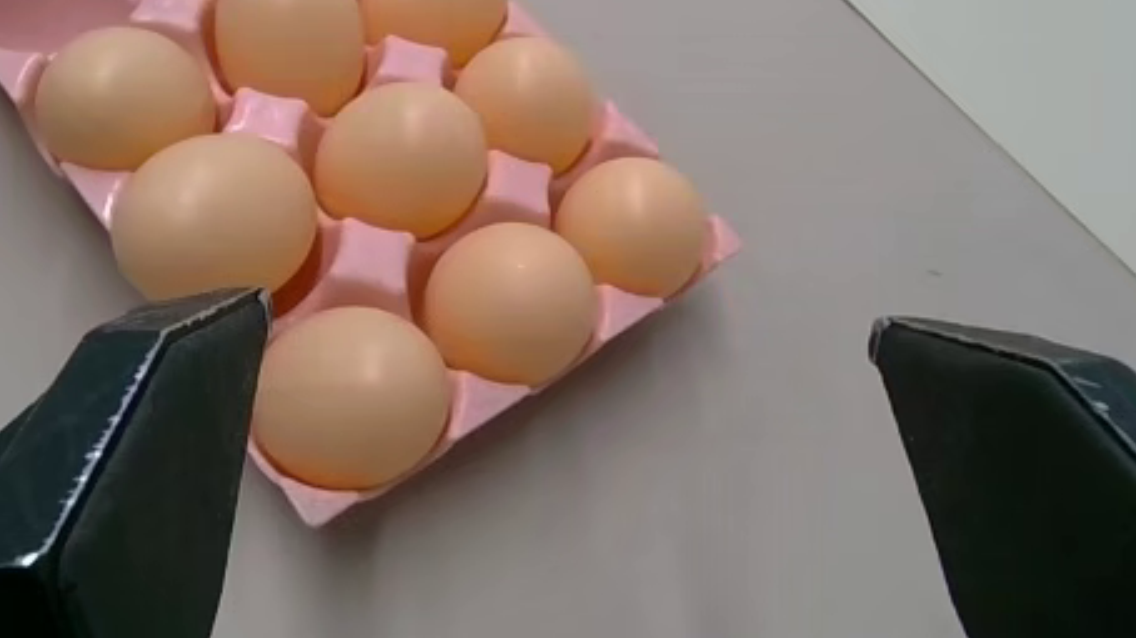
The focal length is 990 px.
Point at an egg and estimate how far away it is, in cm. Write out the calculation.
Position in the image: (354, 386)
Edges: (351, 308), (351, 489)
Size in the image = 489 − 308 = 181 px
Real size ≈ 3.8 cm
Depth = focal length × real size ÷ size in the image = 990 × 3.8 ÷ 181 = 20.8 cm
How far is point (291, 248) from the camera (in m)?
0.223
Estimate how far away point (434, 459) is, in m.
0.211
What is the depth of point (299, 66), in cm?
25.9
